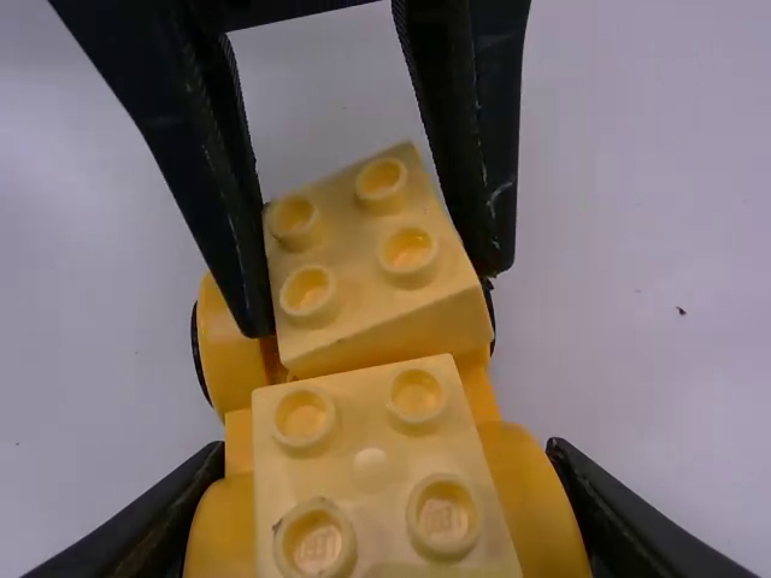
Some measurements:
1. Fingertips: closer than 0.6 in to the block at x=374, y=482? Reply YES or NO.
NO
